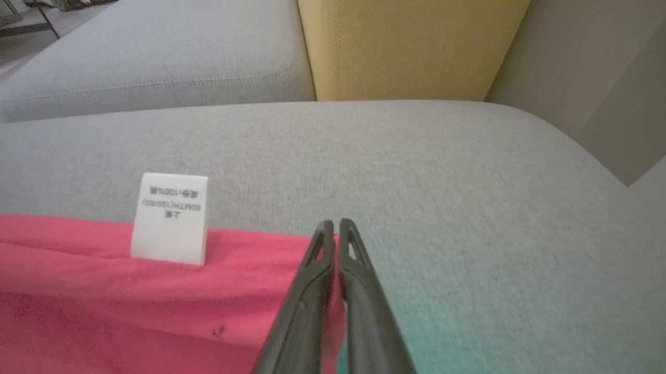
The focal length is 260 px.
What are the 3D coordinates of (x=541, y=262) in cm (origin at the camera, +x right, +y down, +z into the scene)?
(13.5, 3.5, 16.3)

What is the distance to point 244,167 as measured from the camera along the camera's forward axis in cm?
20.7

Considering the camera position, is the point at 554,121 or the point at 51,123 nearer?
the point at 51,123

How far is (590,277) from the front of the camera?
15.8cm

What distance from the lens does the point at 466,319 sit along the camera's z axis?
0.453ft

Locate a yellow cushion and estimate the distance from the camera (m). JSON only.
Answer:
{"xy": [416, 47], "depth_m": 0.369}

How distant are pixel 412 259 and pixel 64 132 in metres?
0.352

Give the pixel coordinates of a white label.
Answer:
[168,218]

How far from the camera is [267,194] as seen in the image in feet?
0.617

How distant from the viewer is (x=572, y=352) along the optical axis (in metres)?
0.129

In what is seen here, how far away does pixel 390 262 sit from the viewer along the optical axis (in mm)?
157

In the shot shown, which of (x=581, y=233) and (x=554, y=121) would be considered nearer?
(x=581, y=233)

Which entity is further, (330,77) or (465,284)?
(330,77)

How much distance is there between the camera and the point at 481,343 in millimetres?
131

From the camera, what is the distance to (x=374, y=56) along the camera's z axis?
375 millimetres

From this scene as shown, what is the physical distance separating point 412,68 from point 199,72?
344 millimetres

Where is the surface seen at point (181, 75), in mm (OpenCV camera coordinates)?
(-249, -219, 414)

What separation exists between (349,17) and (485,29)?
0.652 ft

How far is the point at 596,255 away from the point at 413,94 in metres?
0.344
